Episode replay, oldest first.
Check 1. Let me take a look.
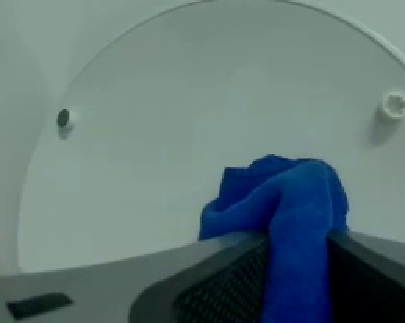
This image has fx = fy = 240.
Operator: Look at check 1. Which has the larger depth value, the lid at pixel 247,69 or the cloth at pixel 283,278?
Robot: the lid
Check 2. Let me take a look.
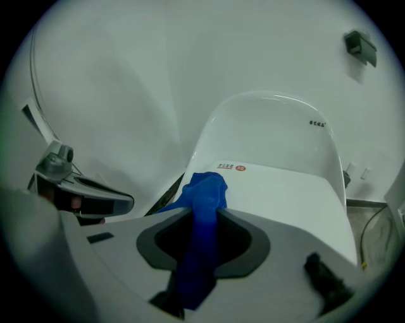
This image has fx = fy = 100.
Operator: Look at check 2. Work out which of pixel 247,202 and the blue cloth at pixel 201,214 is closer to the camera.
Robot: the blue cloth at pixel 201,214
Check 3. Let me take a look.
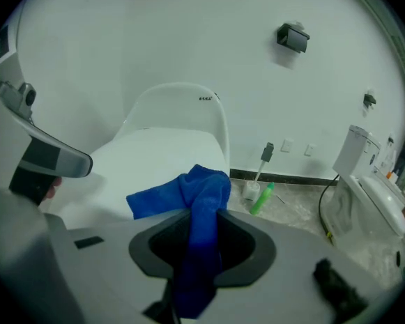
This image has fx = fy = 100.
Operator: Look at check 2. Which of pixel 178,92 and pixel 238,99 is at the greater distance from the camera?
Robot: pixel 178,92
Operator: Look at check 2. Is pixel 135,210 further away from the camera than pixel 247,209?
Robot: yes
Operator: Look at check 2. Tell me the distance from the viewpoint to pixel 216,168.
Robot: approximately 219 millimeters
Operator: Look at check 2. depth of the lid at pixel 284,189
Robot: approximately 145 millimeters
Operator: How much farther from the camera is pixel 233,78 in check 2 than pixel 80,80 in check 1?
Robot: 166 millimeters
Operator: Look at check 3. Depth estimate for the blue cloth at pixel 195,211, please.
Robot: approximately 99 millimeters
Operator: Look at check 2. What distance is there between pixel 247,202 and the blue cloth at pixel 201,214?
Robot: approximately 88 millimeters
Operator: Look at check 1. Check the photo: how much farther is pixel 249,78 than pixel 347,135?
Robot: approximately 31 millimeters
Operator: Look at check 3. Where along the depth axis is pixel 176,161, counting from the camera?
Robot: approximately 218 millimeters
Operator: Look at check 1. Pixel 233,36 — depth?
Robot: approximately 145 millimeters
